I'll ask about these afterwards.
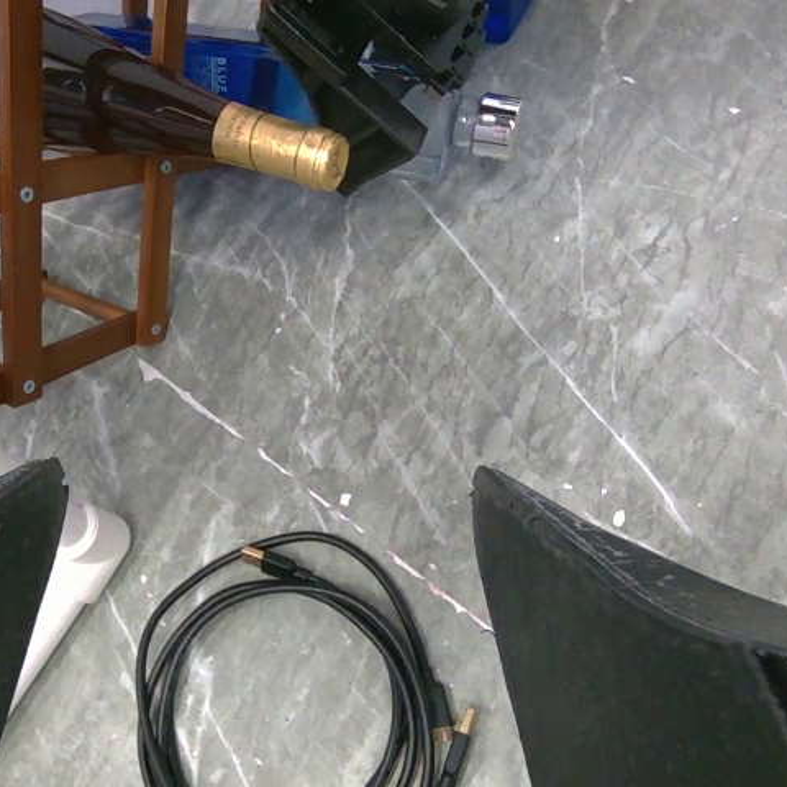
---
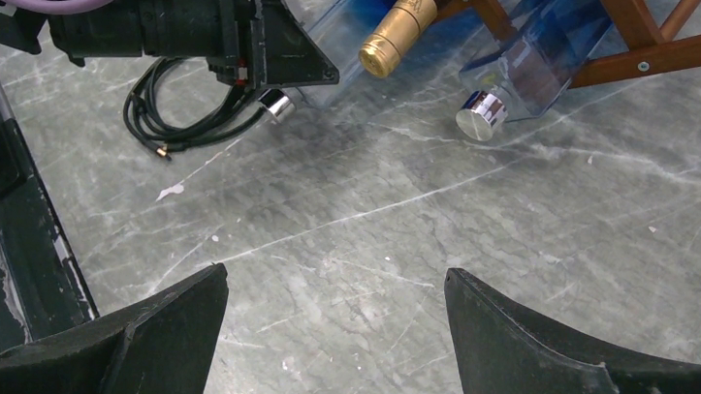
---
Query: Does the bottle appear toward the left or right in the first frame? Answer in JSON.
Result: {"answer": "left"}
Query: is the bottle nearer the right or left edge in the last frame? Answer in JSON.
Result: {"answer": "right"}
